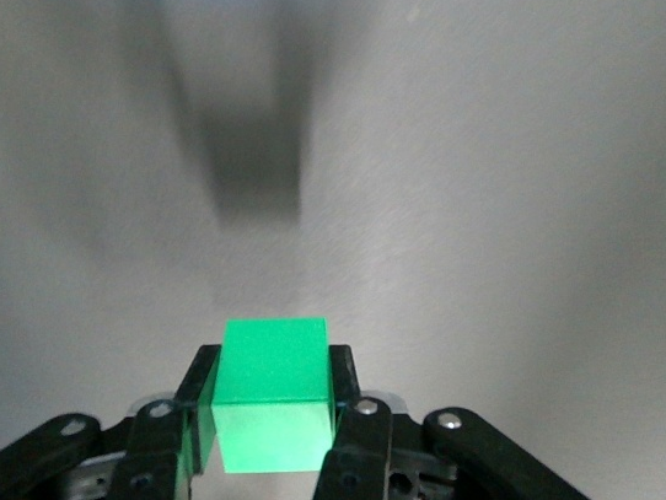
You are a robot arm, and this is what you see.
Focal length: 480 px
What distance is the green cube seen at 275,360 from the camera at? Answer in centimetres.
About 14 centimetres from the camera.

